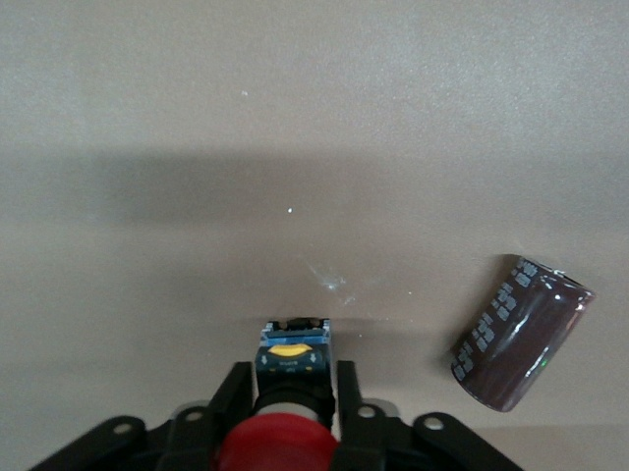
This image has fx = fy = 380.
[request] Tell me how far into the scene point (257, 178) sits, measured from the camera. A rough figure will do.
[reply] About 163mm
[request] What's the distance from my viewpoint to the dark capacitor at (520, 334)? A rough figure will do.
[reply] About 154mm
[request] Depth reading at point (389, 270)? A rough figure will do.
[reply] About 172mm
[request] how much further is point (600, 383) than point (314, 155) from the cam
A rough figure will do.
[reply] About 25mm
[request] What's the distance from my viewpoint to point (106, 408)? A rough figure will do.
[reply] About 196mm
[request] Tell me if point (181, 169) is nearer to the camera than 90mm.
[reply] No
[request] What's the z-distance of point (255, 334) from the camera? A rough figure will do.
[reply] About 182mm
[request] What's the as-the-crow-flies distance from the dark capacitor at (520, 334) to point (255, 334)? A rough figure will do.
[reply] About 116mm
